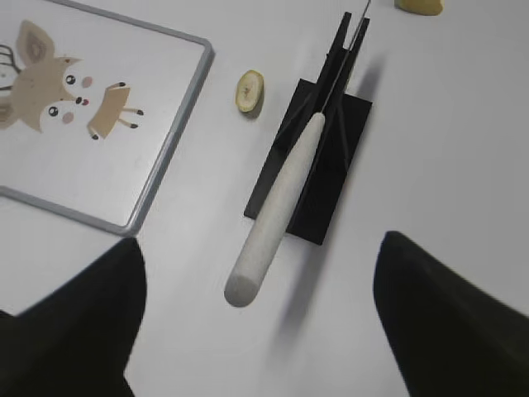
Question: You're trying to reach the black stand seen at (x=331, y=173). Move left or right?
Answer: right

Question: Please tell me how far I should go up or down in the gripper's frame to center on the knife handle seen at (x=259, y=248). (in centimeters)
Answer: down: 5.5

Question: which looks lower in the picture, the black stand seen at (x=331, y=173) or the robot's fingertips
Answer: the robot's fingertips

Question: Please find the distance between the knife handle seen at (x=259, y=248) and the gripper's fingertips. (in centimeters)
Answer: 10.8

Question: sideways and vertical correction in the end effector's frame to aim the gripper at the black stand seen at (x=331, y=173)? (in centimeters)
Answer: right: 7.3, down: 8.2

